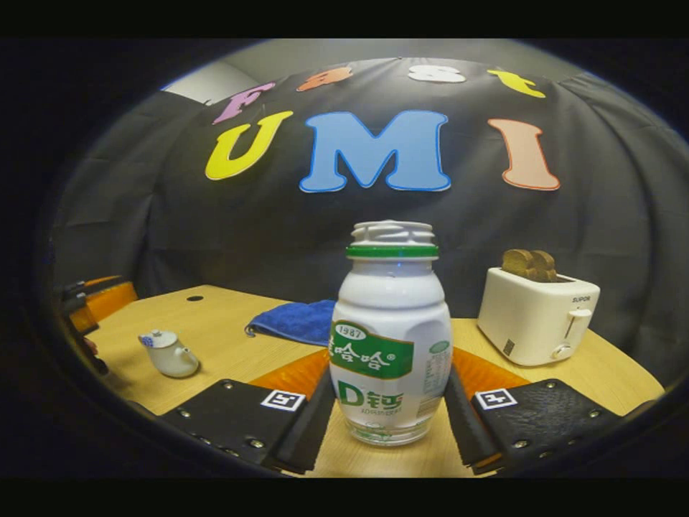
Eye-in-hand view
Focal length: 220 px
**Question:** Pick the nearer of the point at 547,263 and the point at 336,385.
**Answer:** The point at 336,385

**Question:** what is distance of the point at 361,161 to the camera
I need it in cm.
**Answer:** 45.4 cm

**Question:** How far into the scene is the point at 380,436, counting from the camera? I need it in cm.
**Answer:** 8.3 cm

**Question:** What's the difference between how far the point at 306,281 is and how far the point at 230,367 is from the camera? I need it in cm.
**Answer:** 29.3 cm

**Question:** Give me the range from the camera to the point at 294,195. I need it in cm.
**Answer:** 51.4 cm

